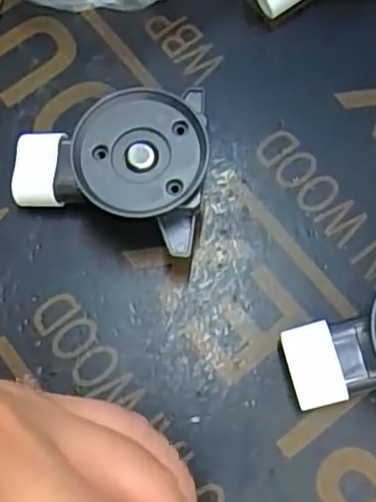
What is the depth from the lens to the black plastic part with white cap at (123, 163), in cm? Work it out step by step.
Edges: (13, 170), (207, 170)
Actual size across the view ≈ 6.5 cm
Size in pixels = 207 − 13 = 194 px
Focal length ≈ 610 px
Depth = focal length × actual size ÷ size in pixels = 610 × 6.5 ÷ 194 = 20.4 cm
